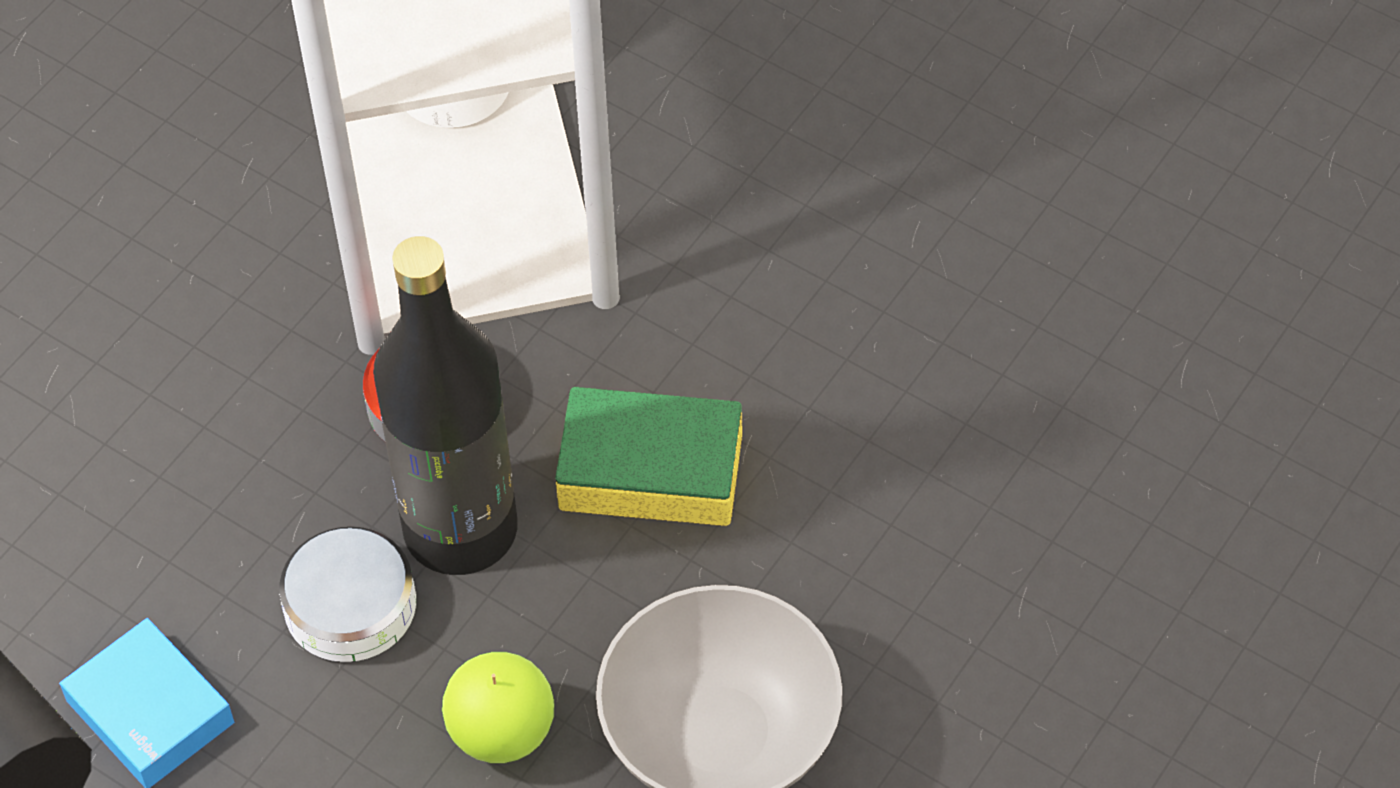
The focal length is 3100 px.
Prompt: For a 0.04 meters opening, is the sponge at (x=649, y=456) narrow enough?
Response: No.

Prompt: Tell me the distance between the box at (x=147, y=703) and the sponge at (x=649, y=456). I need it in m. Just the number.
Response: 0.36

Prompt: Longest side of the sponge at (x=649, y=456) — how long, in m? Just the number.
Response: 0.12

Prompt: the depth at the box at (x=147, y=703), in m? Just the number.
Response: 1.95

